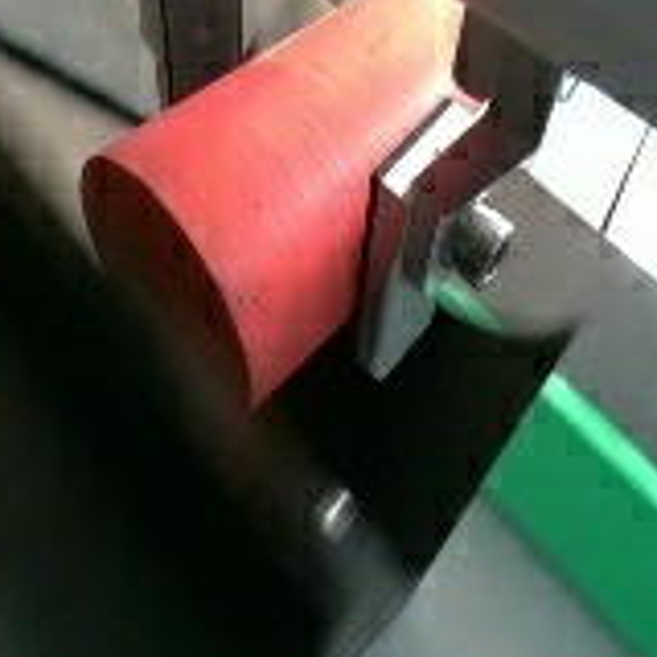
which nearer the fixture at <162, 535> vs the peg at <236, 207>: peg
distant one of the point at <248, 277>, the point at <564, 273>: point at <564, 273>
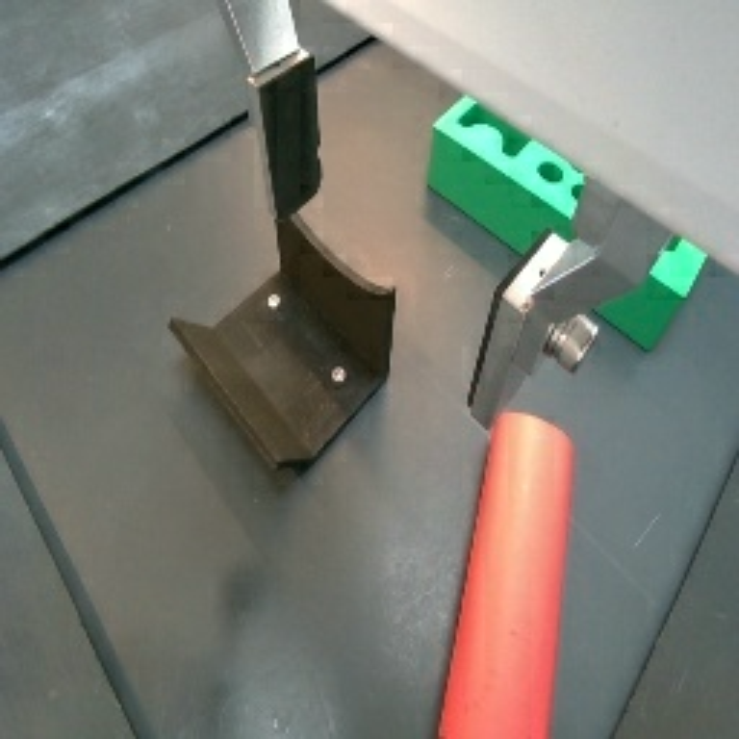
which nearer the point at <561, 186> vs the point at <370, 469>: point at <370, 469>
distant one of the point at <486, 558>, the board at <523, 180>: board at <523, 180>
